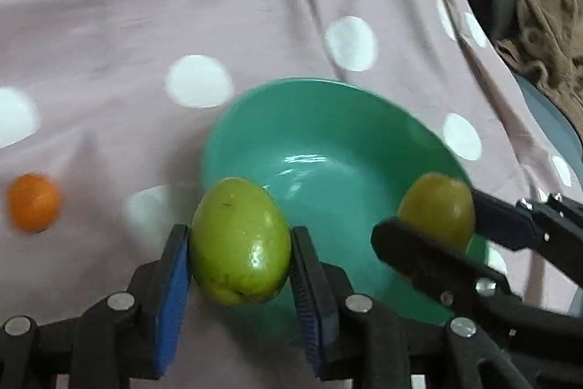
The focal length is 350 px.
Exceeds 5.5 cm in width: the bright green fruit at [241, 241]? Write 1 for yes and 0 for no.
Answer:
0
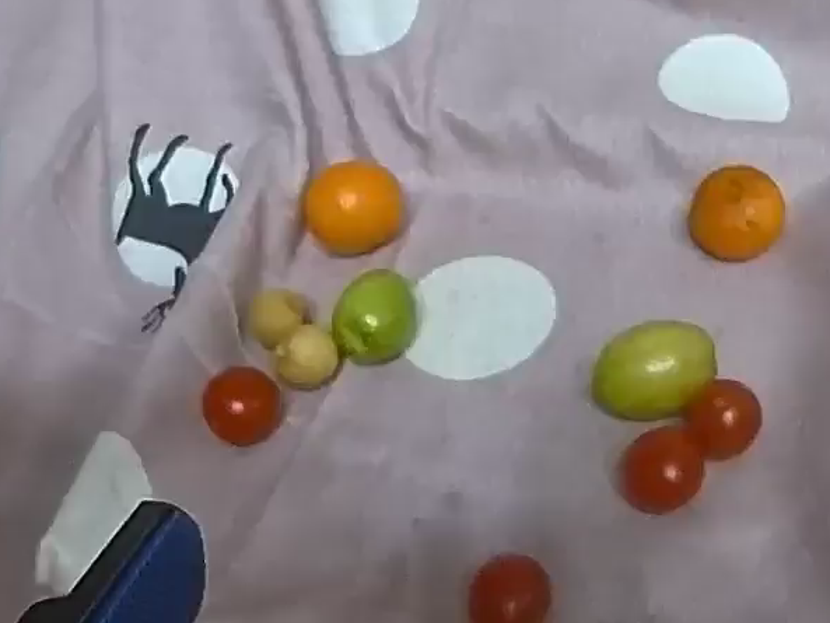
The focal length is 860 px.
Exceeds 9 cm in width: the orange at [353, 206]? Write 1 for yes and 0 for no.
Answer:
0
